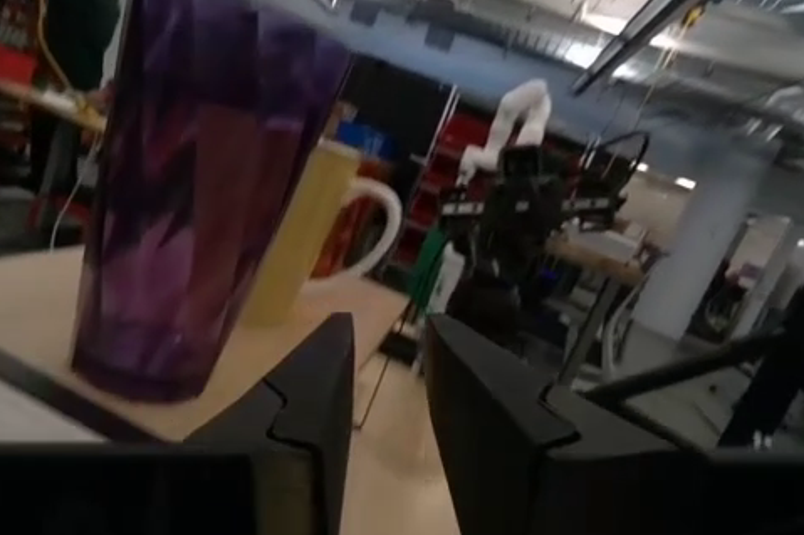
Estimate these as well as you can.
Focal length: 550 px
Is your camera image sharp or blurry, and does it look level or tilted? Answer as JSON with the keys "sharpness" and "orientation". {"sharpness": "blurry", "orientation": "tilted"}
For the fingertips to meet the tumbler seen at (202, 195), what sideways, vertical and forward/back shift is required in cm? Approximately 6.5 centimetres to the left, 0.5 centimetres up and 10.2 centimetres forward.
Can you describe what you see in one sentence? A purple cup and a yellow mug with a white handle stand on a light-coloured table just beyond two black gripper fingers, with a white robot arm and other equipment in the background.
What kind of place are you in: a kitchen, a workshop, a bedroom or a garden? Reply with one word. Workshop
